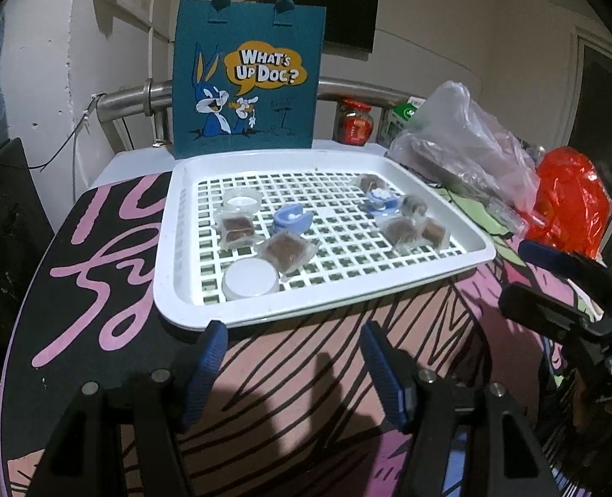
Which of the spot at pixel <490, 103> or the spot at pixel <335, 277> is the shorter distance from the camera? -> the spot at pixel <335, 277>
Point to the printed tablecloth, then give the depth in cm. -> <297, 394>, 13.0 centimetres
